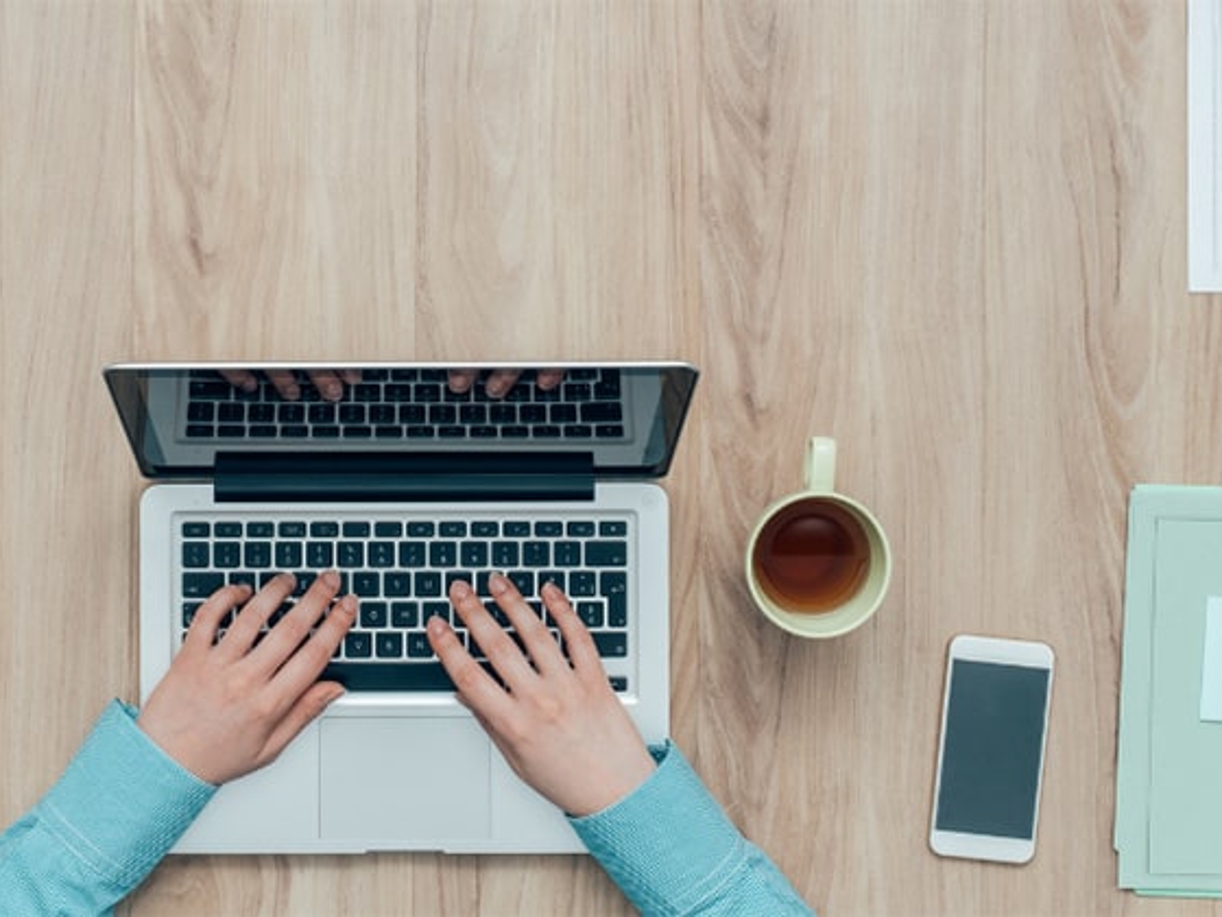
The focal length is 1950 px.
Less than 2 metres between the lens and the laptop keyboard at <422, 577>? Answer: Yes
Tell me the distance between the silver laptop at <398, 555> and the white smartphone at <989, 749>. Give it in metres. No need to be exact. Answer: 0.38 metres or so.
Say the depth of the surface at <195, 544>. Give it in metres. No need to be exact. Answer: Depth: 1.17 metres.
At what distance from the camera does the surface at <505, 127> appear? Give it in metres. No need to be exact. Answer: Close to 1.20 metres.
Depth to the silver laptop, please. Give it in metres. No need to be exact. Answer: Estimated at 1.17 metres.
